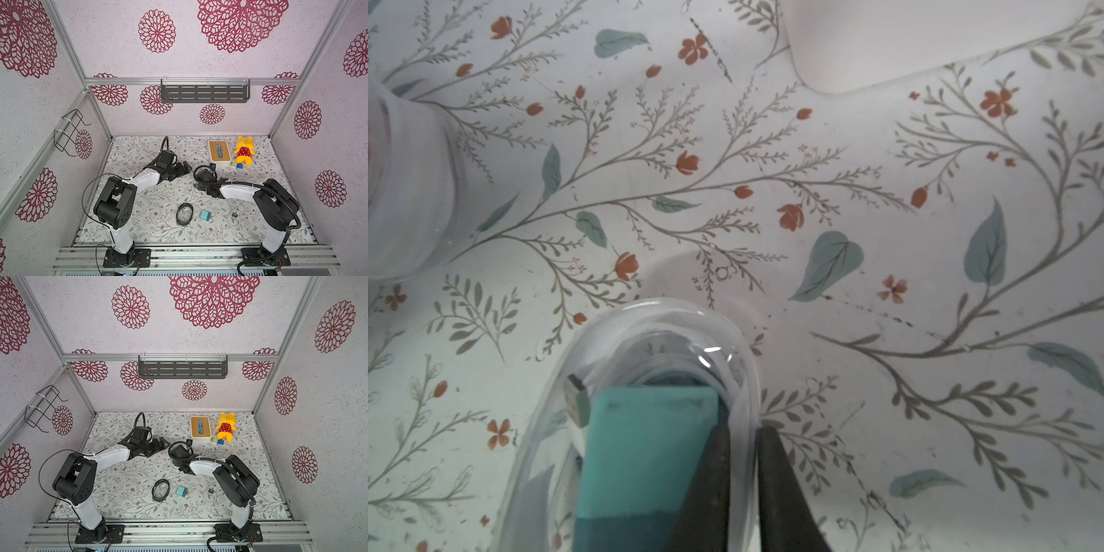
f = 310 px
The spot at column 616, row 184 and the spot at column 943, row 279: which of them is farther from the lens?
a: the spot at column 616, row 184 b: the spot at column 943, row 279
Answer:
a
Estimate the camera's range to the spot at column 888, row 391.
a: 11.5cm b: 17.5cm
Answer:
a
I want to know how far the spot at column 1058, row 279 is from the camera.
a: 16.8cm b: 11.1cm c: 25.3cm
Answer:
b
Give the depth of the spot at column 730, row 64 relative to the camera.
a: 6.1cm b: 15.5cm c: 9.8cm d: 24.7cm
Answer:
b
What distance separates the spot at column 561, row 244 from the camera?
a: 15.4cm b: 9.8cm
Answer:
a
